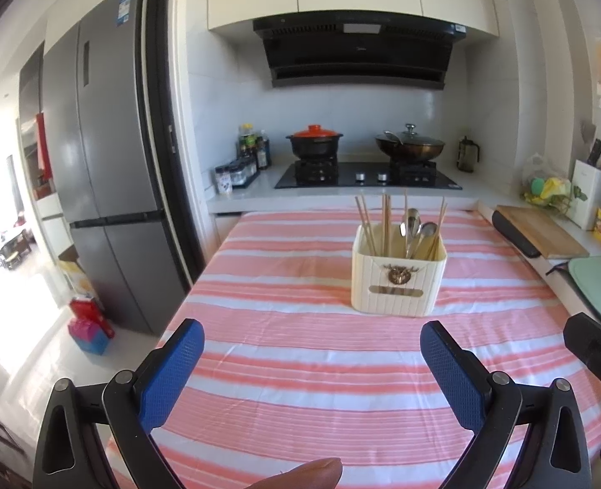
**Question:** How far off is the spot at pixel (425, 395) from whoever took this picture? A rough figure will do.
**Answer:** 293mm.

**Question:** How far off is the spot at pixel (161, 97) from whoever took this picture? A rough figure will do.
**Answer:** 675mm.

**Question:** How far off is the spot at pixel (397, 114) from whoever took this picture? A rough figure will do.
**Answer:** 1191mm.

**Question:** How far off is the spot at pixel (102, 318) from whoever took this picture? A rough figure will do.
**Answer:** 1290mm.

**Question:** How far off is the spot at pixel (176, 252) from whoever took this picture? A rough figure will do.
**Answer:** 992mm.

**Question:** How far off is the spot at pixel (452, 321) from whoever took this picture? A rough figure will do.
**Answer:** 404mm.

